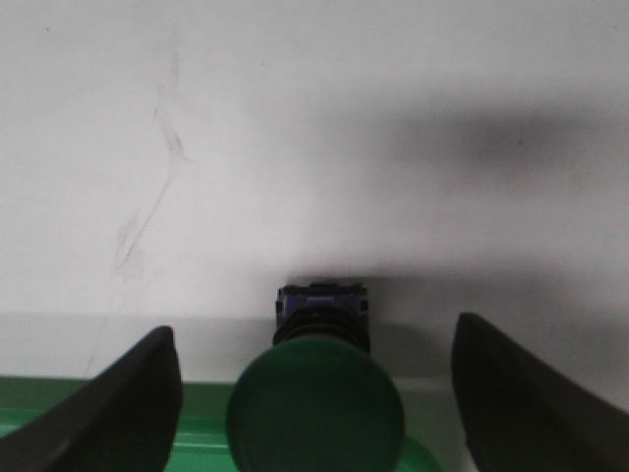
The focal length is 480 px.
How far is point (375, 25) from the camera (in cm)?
17.1
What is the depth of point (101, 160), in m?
0.179
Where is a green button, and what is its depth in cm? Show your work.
Position in the image: (315, 407)
Endpoints: (229, 404), (401, 404)
Apparent size = 401 - 229 = 172 px
Physical size ~ 3.6 cm
Depth = focal length * physical size / apparent size = 480 * 3.6 / 172 = 10.0 cm
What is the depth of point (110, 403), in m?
0.080
